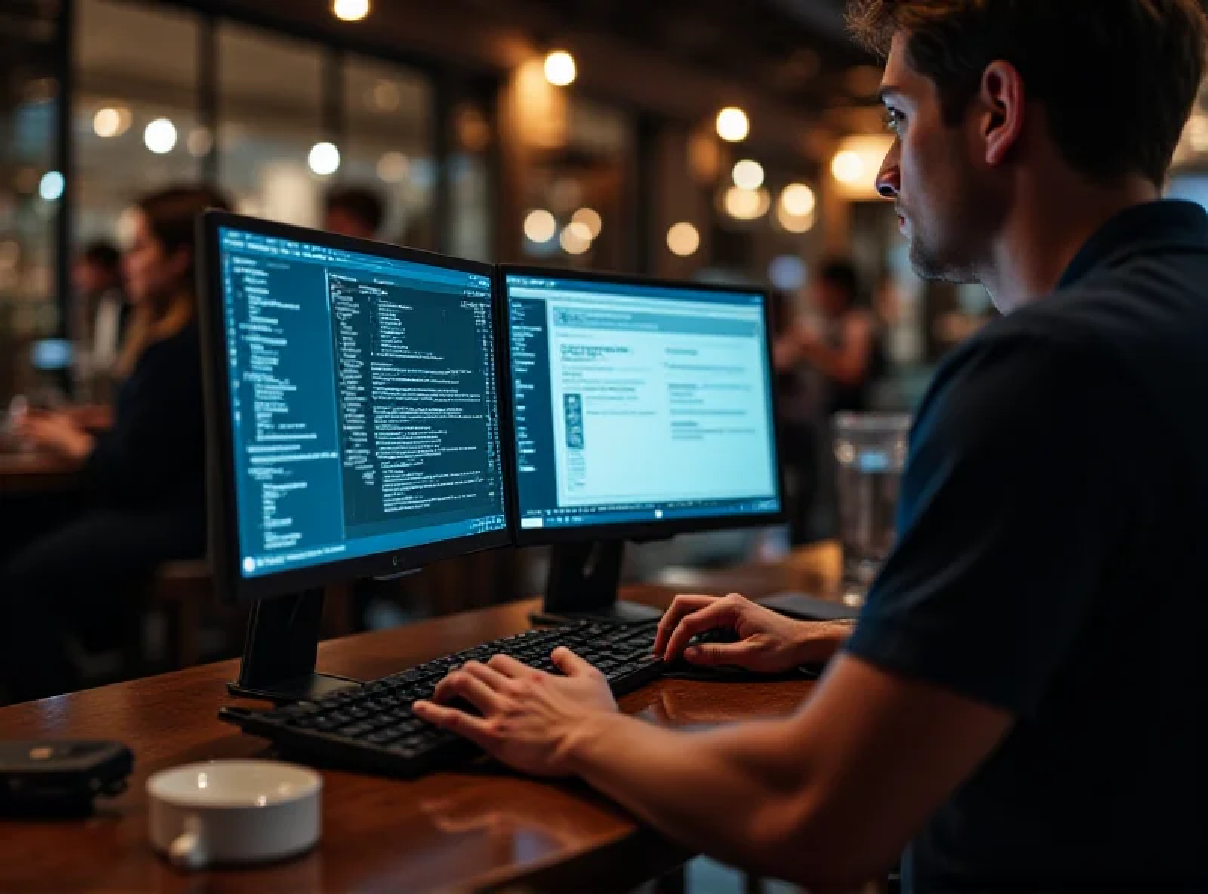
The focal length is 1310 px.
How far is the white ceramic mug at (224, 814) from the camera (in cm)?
89.2
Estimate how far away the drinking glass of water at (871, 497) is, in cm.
255.7
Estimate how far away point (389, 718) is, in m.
1.133
